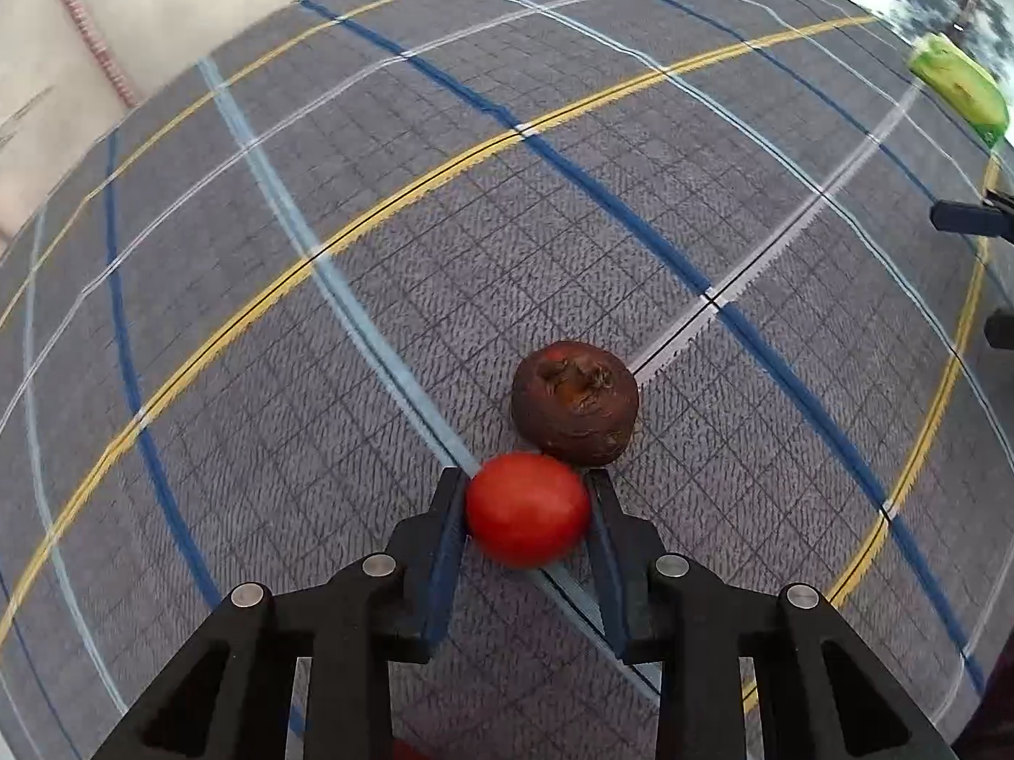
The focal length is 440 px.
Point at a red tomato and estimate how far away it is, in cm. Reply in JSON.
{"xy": [526, 509], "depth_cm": 9.9}
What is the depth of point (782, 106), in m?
0.20
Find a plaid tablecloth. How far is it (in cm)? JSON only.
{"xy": [377, 202], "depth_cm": 16.4}
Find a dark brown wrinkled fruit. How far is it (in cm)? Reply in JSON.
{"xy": [574, 402], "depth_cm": 11.4}
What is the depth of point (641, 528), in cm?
9.1
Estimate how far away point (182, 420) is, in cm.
13.2
